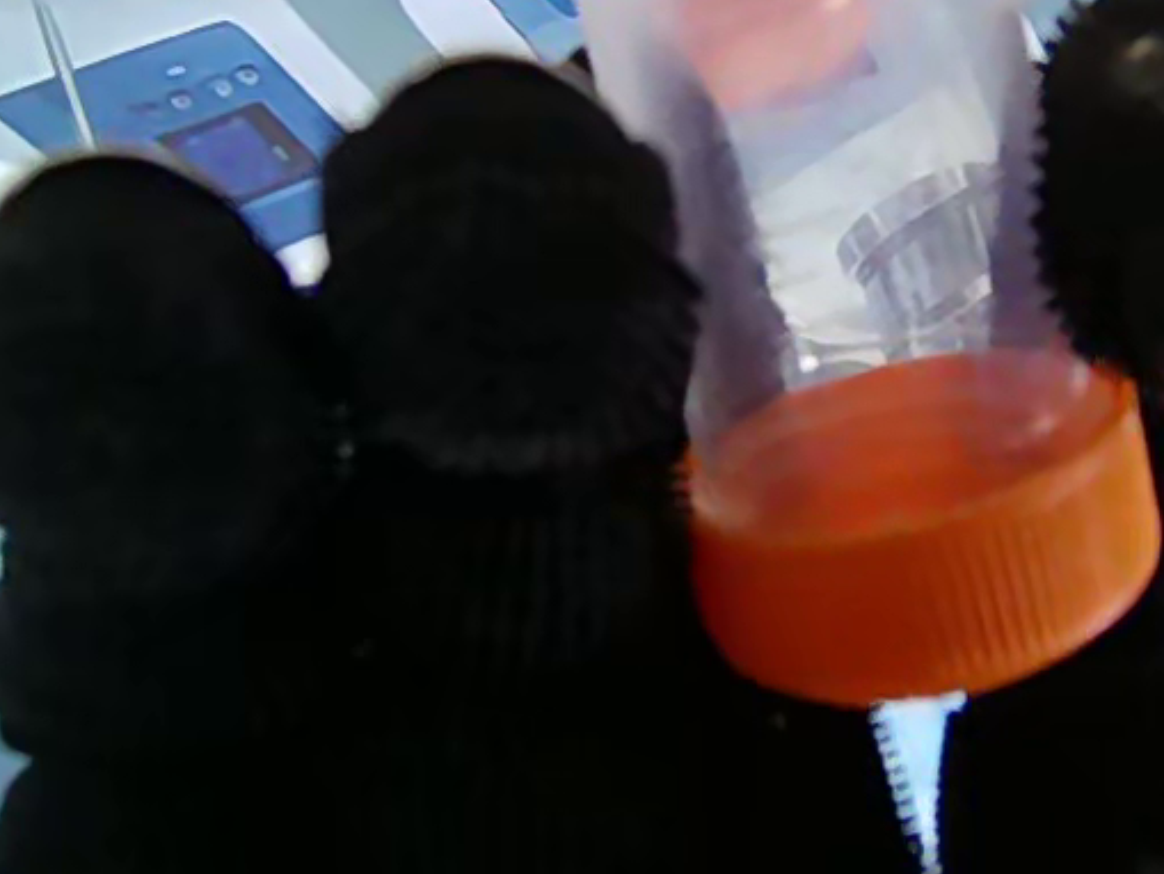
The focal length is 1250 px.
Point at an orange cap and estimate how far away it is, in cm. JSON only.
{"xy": [920, 534], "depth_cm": 9.2}
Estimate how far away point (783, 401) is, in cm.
10.2
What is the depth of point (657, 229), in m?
0.09
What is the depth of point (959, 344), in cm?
10.1
